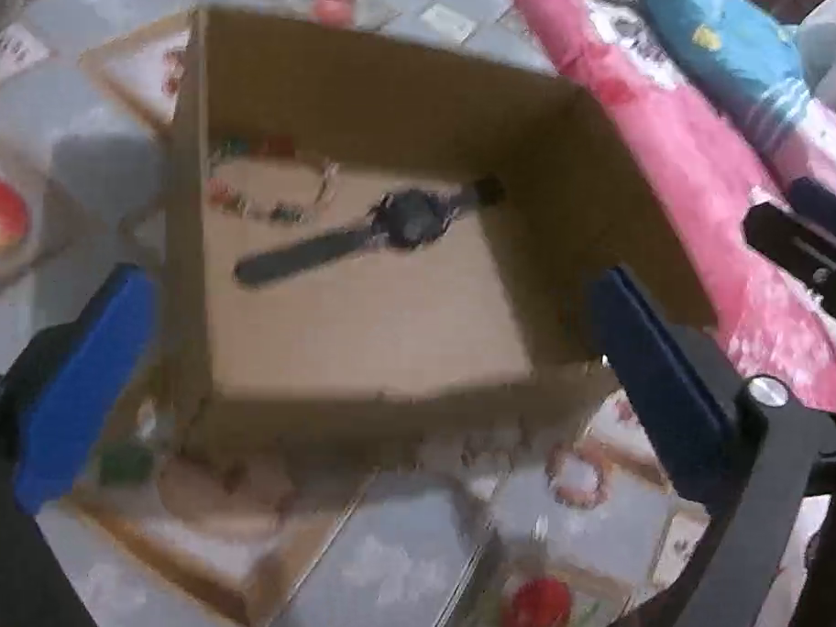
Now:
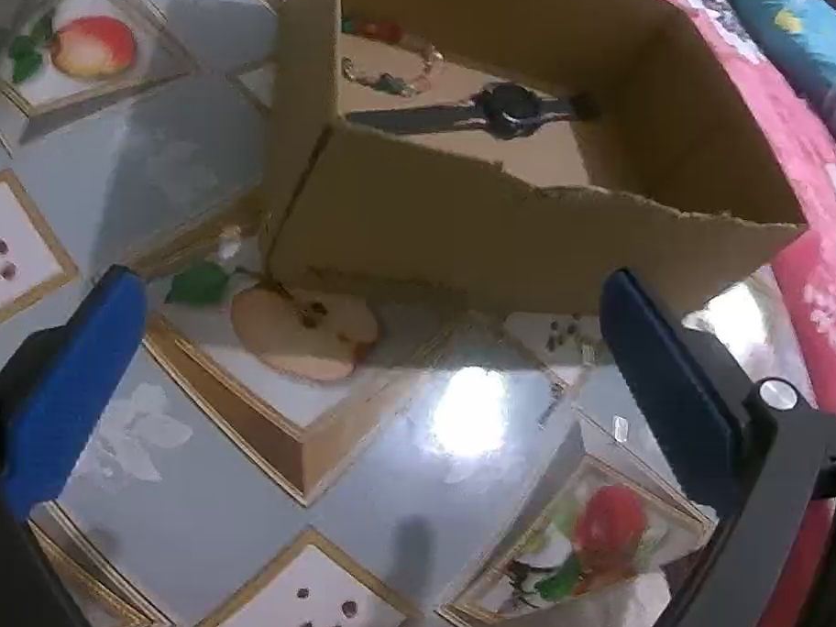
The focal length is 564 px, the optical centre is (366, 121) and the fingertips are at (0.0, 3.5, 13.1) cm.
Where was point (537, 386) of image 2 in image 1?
[455, 503]
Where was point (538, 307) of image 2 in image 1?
[449, 432]
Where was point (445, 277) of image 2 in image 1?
[349, 439]
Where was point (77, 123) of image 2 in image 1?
out of view
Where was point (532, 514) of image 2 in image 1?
[462, 615]
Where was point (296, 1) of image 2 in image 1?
[178, 138]
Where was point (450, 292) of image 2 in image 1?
[359, 439]
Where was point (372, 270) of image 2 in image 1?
[280, 445]
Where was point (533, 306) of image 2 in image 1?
[445, 432]
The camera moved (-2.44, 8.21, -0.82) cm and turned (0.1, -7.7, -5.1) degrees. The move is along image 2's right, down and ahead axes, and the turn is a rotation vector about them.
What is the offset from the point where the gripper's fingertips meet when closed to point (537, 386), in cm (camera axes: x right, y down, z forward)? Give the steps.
Match in image 1: (455, 503)
Lens distortion: too large to triangulate
Depth by eye: about 26.0 cm
Right of the camera: about 8.9 cm
Down from the camera: about 13.8 cm
Offset = (right, down, depth) - fingertips = (8.9, 13.8, 26.0) - (0.0, 3.5, 13.1) = (8.9, 10.3, 12.9) cm
Between the fingers? no
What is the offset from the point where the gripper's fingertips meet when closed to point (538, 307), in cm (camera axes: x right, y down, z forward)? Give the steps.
Match in image 1: (449, 432)
Lens distortion: too large to triangulate
Depth by eye: about 28.6 cm
Right of the camera: about 9.4 cm
Down from the camera: about 10.2 cm
Offset = (right, down, depth) - fingertips = (9.4, 10.2, 28.6) - (0.0, 3.5, 13.1) = (9.4, 6.7, 15.5) cm
Between the fingers? no
